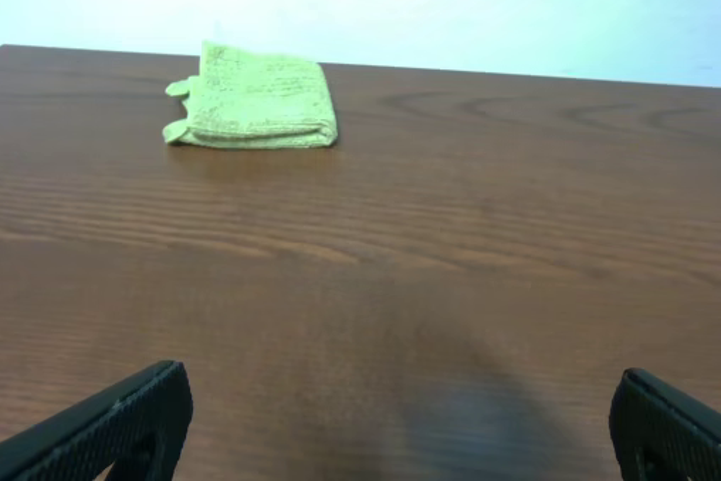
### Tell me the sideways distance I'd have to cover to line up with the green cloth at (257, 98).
left: 0.133 metres

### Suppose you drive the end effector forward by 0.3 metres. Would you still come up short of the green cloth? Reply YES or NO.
YES

